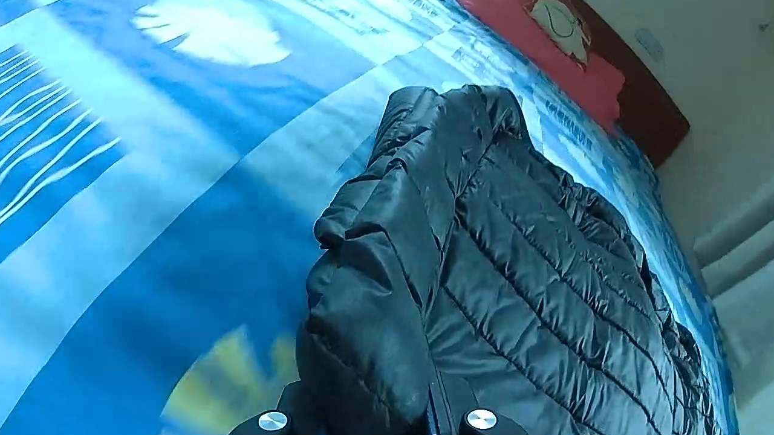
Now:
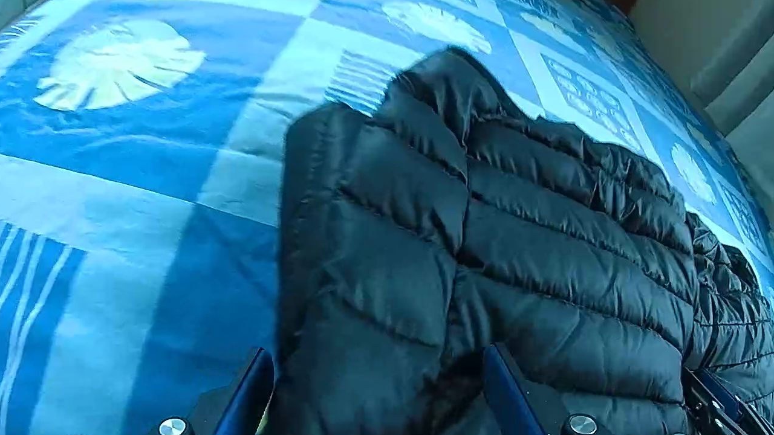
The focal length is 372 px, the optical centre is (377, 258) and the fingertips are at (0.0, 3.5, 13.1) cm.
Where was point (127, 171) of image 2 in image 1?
[191, 110]
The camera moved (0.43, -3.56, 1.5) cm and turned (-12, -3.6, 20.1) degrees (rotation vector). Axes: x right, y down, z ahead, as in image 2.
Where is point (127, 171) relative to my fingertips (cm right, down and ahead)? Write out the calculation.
Same point in image 1: (191, 110)
Lens distortion: large, but it mostly cancels out here
Without the rotation = (191, 110) rotated by (12, 3.6, -20.1) degrees = (149, 96)
Disparity in y = 96 - 171 = -75 px
Pixels from centre = 96 - 258 = -162 px
Depth = (focal length · move down - pixels from centre · move ahead) / disparity = (372 · (-3.56) - (-162) · 1.5) / (-75) = (-1324.32 - (-243)) / (-75) = -1081.32 / (-75) = 14.4 cm
Right of the camera ≈ -11.9 cm
Down from the camera ≈ -4.1 cm
Offset = (right, down, depth) - fingertips = (-11.9, -4.1, 14.4) - (0.0, 3.5, 13.1) = (-11.9, -7.6, 1.3) cm
Between the fingers? no
